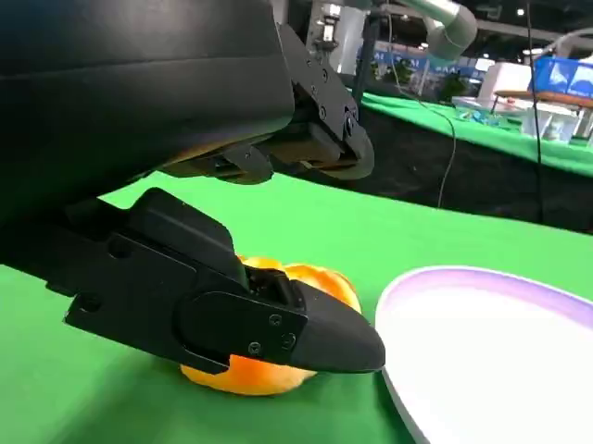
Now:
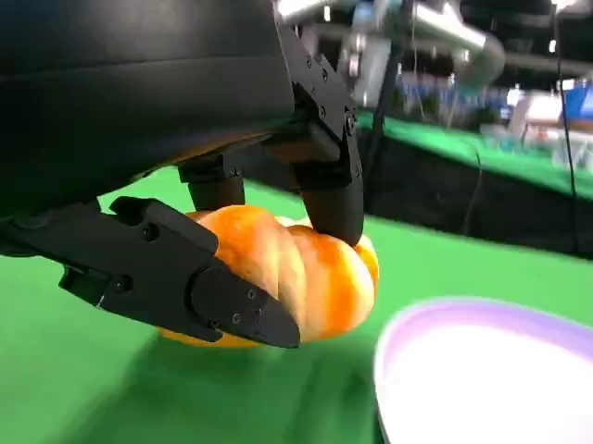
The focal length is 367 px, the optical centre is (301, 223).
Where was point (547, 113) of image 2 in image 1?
[516, 84]
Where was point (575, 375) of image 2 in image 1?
[545, 329]
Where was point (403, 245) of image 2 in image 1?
[387, 218]
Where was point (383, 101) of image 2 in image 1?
[360, 74]
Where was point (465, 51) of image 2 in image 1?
[438, 22]
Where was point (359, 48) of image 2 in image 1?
[332, 15]
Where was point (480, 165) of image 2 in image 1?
[454, 136]
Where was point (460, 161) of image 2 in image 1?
[436, 133]
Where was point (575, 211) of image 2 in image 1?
[541, 180]
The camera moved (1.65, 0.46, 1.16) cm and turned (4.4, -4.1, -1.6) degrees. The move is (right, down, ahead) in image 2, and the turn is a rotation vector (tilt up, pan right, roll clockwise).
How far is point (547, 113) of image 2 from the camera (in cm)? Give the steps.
Match in image 1: (516, 84)
Lens distortion: small
Corrected for the turn = (516, 84) rotated by (-4.4, 4.1, 1.6) degrees = (550, 116)
Shift in x = 550 - 547 = 3 px, too small to triangulate
Estimated depth: about 173.4 cm
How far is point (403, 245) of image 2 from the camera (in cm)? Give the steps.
Match in image 1: (387, 218)
Lens distortion: small
Corrected for the turn = (387, 218) rotated by (-4.4, 4.1, 1.6) degrees = (415, 249)
Shift in x = 415 - 403 = 12 px
Pixels from centre = 415 - 301 = 114 px
Depth = (focal length * move right - pixels from centre * move ahead) / shift = (367 * 1.65 - 114 * 1.16) / 12 = (605.55 - 132.24) / 12 = 473.31 / 12 = 39.4 cm
